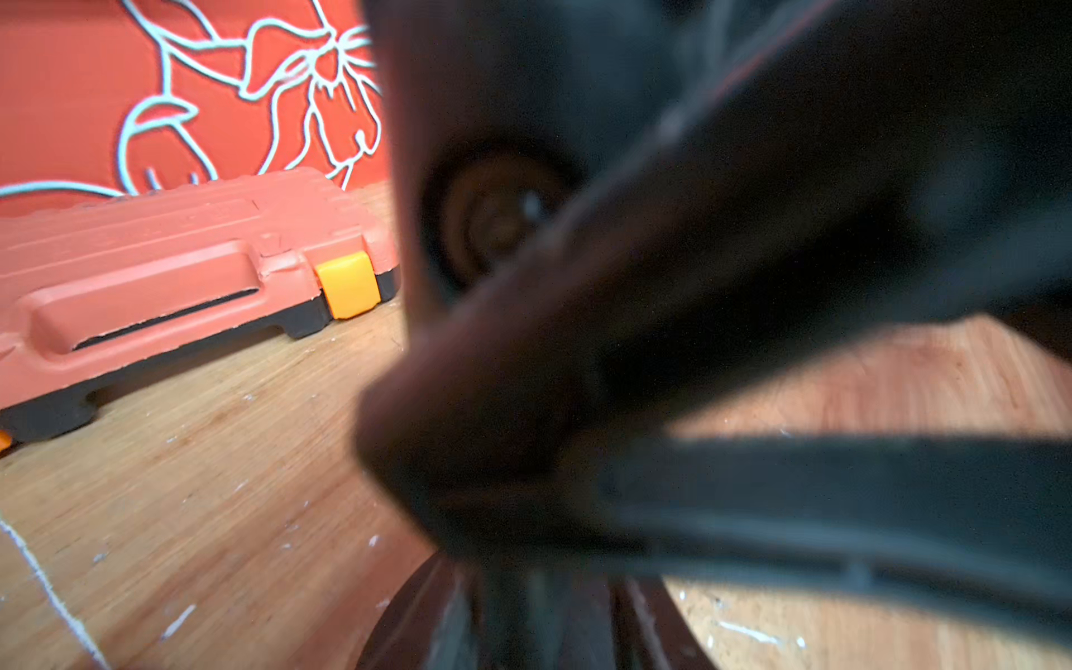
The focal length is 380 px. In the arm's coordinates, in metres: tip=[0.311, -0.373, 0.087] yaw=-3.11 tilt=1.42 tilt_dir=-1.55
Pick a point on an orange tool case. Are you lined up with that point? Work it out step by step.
Orange tool case: at (132, 280)
Where the gripper would land if lowered vertically: (541, 645)
Error right in the picture ≈ -0.237 m
Error up in the picture ≈ 0.144 m
Picture right, in the arm's axes = (cos(yaw), sin(yaw)) = (cos(-3.11), sin(-3.11)) = (-1.000, -0.032)
Picture up, in the arm's axes = (-sin(yaw), cos(yaw)) = (0.032, -1.000)
Move = error right × picture right + error up × picture up = -0.237 × (-1.000, -0.032) + 0.144 × (0.032, -1.000) = (0.242, -0.136) m
New position = tip + move = (0.311, -0.373) + (0.242, -0.136) = (0.553, -0.509) m
Length of the move = √(0.242² + (-0.136)²) = 0.278 m
Lined up (within 0.02 m)? 0.278 ≥ 0.02, so no
